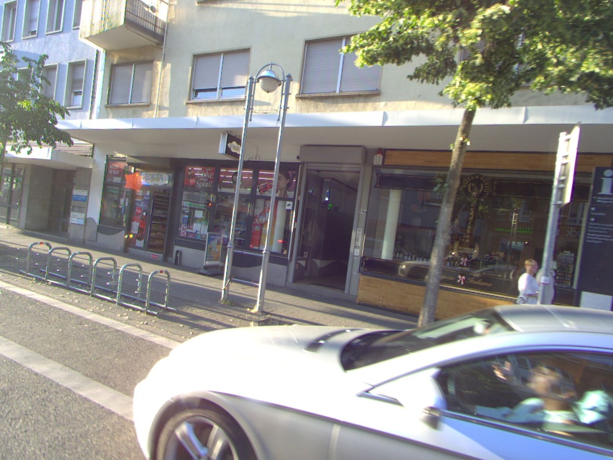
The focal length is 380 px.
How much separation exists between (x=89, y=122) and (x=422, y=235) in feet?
41.3

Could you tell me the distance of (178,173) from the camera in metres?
12.0

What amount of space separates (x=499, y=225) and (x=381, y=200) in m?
9.35

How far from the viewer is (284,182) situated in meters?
10.3

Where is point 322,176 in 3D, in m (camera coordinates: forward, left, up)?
(11.69, -0.47, 1.58)

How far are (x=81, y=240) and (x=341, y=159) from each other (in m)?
10.5

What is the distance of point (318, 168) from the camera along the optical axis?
988 centimetres

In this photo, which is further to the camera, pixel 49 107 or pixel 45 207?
pixel 45 207

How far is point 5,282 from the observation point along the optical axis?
681cm

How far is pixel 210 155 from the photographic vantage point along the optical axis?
1146cm

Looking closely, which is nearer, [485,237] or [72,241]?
[72,241]

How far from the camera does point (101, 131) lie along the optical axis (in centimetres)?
1137

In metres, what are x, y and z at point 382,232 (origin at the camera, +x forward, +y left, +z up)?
(10.59, -2.08, -0.06)

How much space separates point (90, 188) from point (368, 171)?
1048cm

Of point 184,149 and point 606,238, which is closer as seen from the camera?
point 606,238

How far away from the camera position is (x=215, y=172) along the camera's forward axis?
37.0ft

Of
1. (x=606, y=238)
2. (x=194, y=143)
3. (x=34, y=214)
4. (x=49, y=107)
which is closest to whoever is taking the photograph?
(x=606, y=238)

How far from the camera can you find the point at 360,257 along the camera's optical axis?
9.31 metres

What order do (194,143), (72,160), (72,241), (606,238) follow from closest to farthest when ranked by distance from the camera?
(606,238) → (194,143) → (72,160) → (72,241)

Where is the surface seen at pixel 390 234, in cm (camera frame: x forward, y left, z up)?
(908, -198, -9)

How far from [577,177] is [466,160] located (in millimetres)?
1274

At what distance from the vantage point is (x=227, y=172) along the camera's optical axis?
11.1m

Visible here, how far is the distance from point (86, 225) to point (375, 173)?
10883 millimetres
